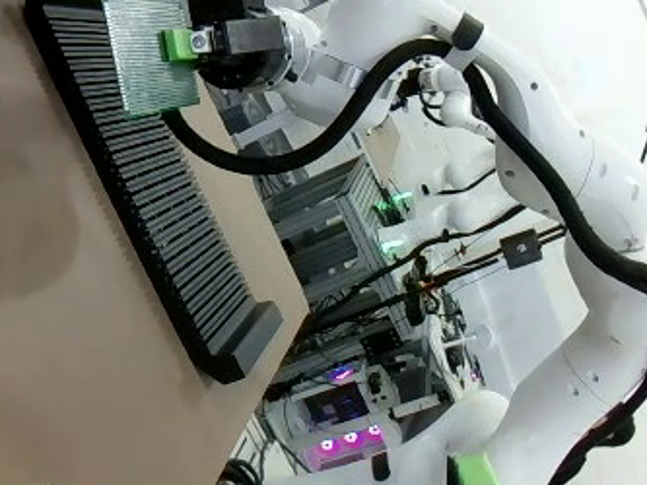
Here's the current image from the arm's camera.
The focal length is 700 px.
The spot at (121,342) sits 0.612 metres from the camera.
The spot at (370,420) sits 2.847 metres from the camera.
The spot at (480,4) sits 3.918 metres from the camera.
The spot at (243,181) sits 1.056 metres from the camera.
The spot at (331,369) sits 2.894 metres from the camera.
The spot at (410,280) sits 2.635 metres from the camera.
